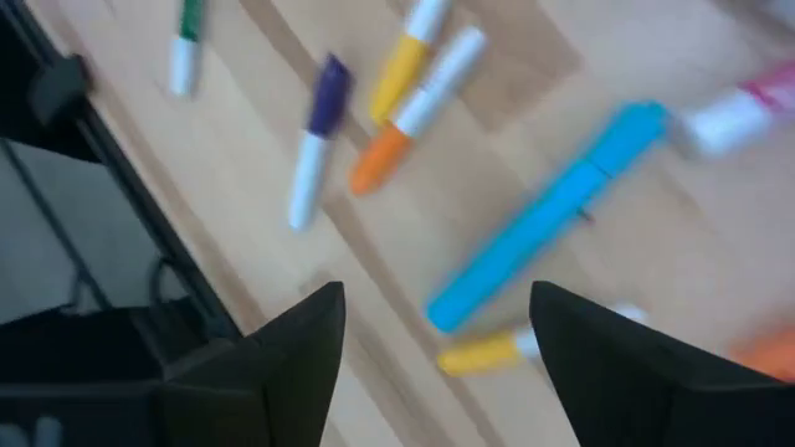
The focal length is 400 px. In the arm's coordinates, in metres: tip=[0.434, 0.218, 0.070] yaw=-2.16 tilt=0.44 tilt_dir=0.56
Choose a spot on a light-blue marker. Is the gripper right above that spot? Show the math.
Light-blue marker: at (636, 128)
Where the gripper would land: (485, 244)
Gap right in the picture ~ 0.050 m
Gap up in the picture ~ 0.046 m
Picture right, in the arm's axes = (cos(yaw), sin(yaw)) = (cos(-2.16), sin(-2.16)) = (-0.556, -0.831)
Picture up, in the arm's axes = (-sin(yaw), cos(yaw)) = (0.831, -0.556)
Move = gap right * picture right + gap up * picture up = 0.050 * (-0.556, -0.831) + 0.046 * (0.831, -0.556) = (0.010, -0.067) m
Goal = tip + move = (0.434, 0.218) + (0.010, -0.067) = (0.444, 0.151) m
Distance to move = sqrt(0.010**2 + (-0.067)**2) = 0.068 m
Lined up (within 0.02 m)? 0.068 >= 0.02, so no
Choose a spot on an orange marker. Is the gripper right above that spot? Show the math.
Orange marker: at (379, 160)
Where the gripper would land: (485, 244)
Gap right in the picture ~ -0.050 m
Gap up in the picture ~ 0.034 m
Picture right, in the arm's axes = (cos(yaw), sin(yaw)) = (cos(-2.16), sin(-2.16)) = (-0.556, -0.831)
Picture up, in the arm's axes = (-sin(yaw), cos(yaw)) = (0.831, -0.556)
Move = gap right * picture right + gap up * picture up = -0.050 * (-0.556, -0.831) + 0.034 * (0.831, -0.556) = (0.056, 0.023) m
Goal = tip + move = (0.434, 0.218) + (0.056, 0.023) = (0.490, 0.241) m
Distance to move = sqrt(0.056**2 + 0.023**2) = 0.061 m
Lined up (within 0.02 m)? 0.061 >= 0.02, so no
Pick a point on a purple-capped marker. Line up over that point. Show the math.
Purple-capped marker: at (332, 86)
Where the gripper would land: (485, 244)
Gap right in the picture ~ -0.074 m
Gap up in the picture ~ 0.067 m
Picture right, in the arm's axes = (cos(yaw), sin(yaw)) = (cos(-2.16), sin(-2.16)) = (-0.556, -0.831)
Picture up, in the arm's axes = (-sin(yaw), cos(yaw)) = (0.831, -0.556)
Move = gap right * picture right + gap up * picture up = -0.074 * (-0.556, -0.831) + 0.067 * (0.831, -0.556) = (0.097, 0.024) m
Goal = tip + move = (0.434, 0.218) + (0.097, 0.024) = (0.531, 0.242) m
Distance to move = sqrt(0.097**2 + 0.024**2) = 0.100 m
Lined up already (within 0.02 m)? 0.100 >= 0.02, so no
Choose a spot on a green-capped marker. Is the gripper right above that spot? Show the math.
Green-capped marker: at (186, 41)
Where the gripper would land: (485, 244)
Gap right in the picture ~ -0.162 m
Gap up in the picture ~ 0.095 m
Picture right, in the arm's axes = (cos(yaw), sin(yaw)) = (cos(-2.16), sin(-2.16)) = (-0.556, -0.831)
Picture up, in the arm's axes = (-sin(yaw), cos(yaw)) = (0.831, -0.556)
Move = gap right * picture right + gap up * picture up = -0.162 * (-0.556, -0.831) + 0.095 * (0.831, -0.556) = (0.169, 0.082) m
Goal = tip + move = (0.434, 0.218) + (0.169, 0.082) = (0.603, 0.300) m
Distance to move = sqrt(0.169**2 + 0.082**2) = 0.188 m
Lined up (within 0.02 m)? 0.188 >= 0.02, so no
